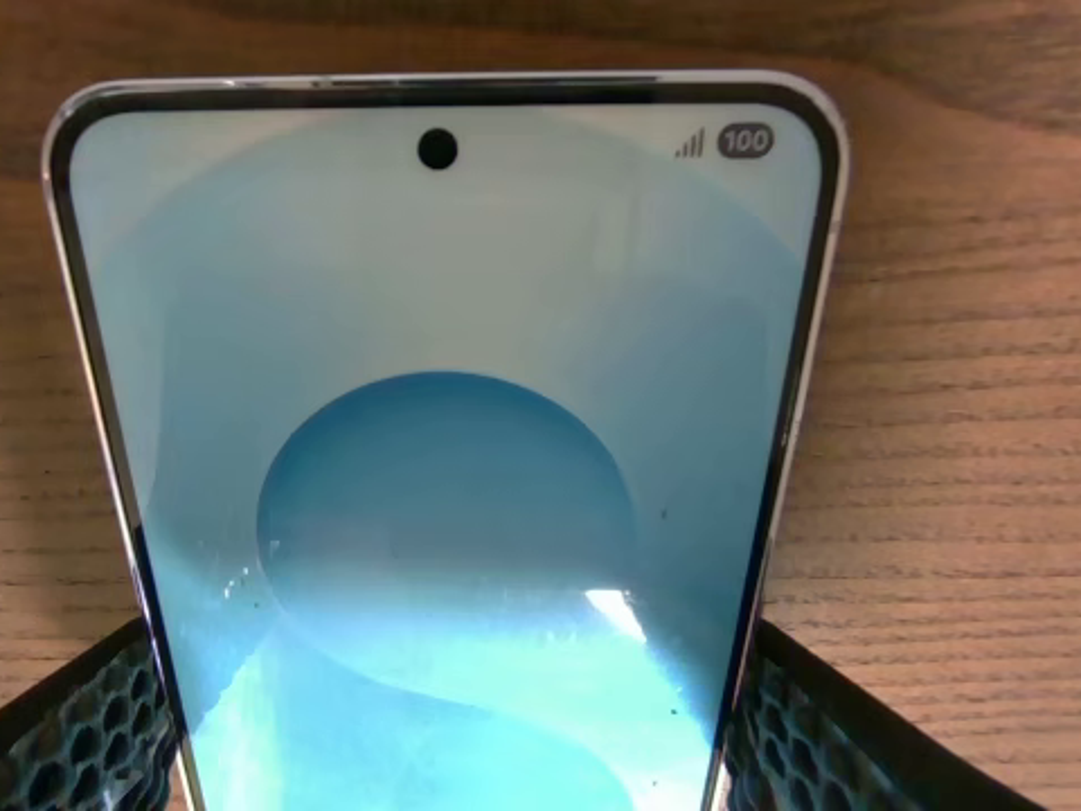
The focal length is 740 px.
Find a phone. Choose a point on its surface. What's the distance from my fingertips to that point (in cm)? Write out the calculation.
Where the fingertips would meet: pixel (433, 665), depth: about 9.5 cm
Phone: pixel (447, 289), depth: about 6.9 cm
Forward = object depth - fingertip depth = 6.9 - 9.5 = -2.6 cm
Right of the fingertips: about 0.2 cm
Down from the fingertips: about -4.5 cm
Total distance = sqrt(forward^2 + right^2 + down^2) = sqrt((-2.6)^2 + 0.2^2 + (-4.5)^2) = 5.2 cm
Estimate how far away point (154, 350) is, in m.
0.07
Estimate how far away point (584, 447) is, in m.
0.08
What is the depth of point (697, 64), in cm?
6.7
